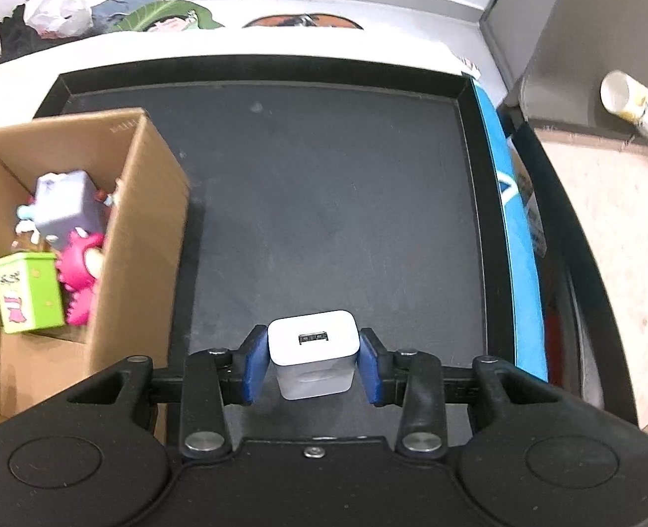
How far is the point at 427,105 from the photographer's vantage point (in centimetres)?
31.4

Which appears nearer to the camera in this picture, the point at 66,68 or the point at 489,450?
the point at 489,450

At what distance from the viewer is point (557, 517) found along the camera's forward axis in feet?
0.12

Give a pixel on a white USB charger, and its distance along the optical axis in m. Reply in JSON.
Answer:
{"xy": [314, 353], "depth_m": 0.133}

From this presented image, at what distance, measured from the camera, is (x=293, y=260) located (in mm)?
260

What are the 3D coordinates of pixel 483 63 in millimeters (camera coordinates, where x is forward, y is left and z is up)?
(1066, -561, 688)

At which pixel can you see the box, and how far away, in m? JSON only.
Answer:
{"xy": [145, 226], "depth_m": 0.183}

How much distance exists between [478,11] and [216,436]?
1.55 m

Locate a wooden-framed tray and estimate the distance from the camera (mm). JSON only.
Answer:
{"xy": [612, 256], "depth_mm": 313}

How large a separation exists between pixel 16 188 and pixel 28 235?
4.5 centimetres

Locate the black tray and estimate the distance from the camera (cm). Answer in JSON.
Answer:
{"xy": [329, 196], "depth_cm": 27.9}

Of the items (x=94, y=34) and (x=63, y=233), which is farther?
(x=94, y=34)

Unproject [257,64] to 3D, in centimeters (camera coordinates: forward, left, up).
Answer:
(29.5, 6.0, 17.8)

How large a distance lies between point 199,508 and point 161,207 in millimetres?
189

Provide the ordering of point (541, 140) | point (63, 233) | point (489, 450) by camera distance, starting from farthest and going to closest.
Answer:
1. point (541, 140)
2. point (63, 233)
3. point (489, 450)

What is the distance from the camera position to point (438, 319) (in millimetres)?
256

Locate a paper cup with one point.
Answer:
[636,107]

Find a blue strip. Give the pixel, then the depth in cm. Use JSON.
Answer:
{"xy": [517, 241], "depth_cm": 27.9}

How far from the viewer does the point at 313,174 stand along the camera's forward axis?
284 millimetres

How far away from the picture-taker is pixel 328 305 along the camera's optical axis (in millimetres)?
252

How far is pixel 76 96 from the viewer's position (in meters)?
0.30

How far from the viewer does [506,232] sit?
245 mm

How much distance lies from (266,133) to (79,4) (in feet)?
3.39
